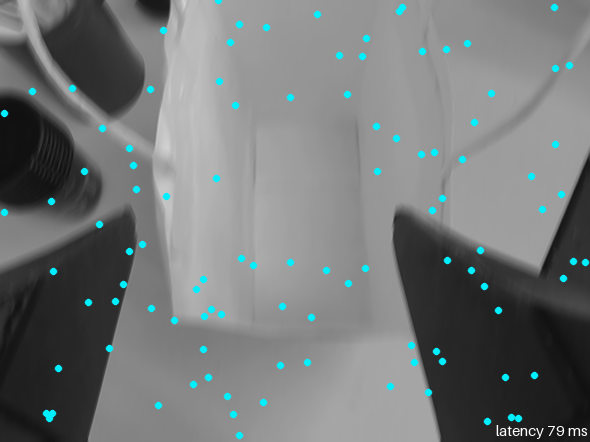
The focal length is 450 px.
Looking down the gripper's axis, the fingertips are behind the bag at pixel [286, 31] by 21.2 cm.
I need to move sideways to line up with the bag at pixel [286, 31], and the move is 1.7 cm right.
